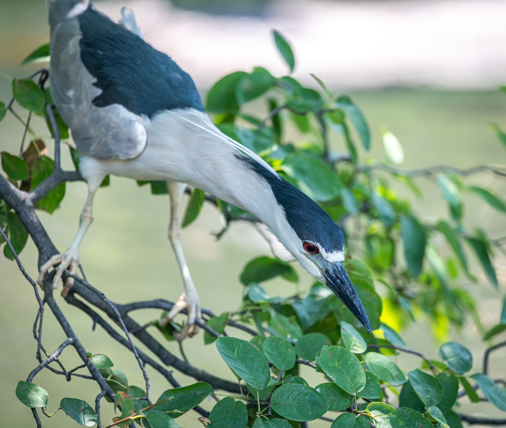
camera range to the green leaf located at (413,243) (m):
0.725
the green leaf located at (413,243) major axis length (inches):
2.4
